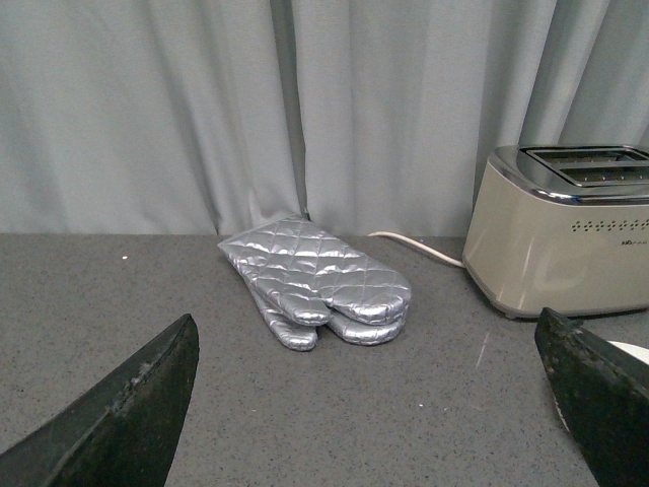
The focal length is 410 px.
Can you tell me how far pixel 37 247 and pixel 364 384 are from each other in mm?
555

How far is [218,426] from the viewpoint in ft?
1.24

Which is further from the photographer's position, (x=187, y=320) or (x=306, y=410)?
(x=306, y=410)

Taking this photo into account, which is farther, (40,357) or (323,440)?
(40,357)

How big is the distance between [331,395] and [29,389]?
0.31m

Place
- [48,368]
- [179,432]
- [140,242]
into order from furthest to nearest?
1. [140,242]
2. [48,368]
3. [179,432]

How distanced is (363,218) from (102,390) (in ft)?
2.02

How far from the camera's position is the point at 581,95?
0.58 meters

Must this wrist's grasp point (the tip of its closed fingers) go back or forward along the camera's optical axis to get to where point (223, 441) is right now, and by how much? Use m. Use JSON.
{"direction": "forward", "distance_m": 0.264}

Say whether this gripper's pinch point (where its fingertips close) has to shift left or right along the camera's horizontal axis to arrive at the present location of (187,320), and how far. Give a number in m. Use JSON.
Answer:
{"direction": "left", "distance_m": 0.042}

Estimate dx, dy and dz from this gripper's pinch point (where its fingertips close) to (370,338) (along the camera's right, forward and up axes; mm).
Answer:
(43, 361, -83)

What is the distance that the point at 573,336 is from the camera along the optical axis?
0.277 ft

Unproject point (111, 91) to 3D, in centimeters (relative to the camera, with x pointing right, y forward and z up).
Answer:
(-28.9, 54.3, 21.3)

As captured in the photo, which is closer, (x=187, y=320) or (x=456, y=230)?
(x=187, y=320)

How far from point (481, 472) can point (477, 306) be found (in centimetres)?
23.0

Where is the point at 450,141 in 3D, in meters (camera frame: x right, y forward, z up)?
(0.183, 0.582, 0.155)

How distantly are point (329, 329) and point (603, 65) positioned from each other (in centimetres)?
52.0

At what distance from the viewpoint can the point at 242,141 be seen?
1.945ft

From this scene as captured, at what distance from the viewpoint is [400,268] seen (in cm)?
60.4

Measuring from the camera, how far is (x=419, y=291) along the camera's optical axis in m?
0.56

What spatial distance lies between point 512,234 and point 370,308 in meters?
0.19

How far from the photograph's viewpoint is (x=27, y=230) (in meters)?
0.67

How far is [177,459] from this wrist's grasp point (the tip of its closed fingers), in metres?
0.33

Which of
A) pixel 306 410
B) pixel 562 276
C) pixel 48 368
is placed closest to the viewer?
pixel 306 410

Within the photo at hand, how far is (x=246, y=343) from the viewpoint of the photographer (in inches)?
18.55

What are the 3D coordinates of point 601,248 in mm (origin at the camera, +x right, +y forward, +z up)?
(306, 441, 1)

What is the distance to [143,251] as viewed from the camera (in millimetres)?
629
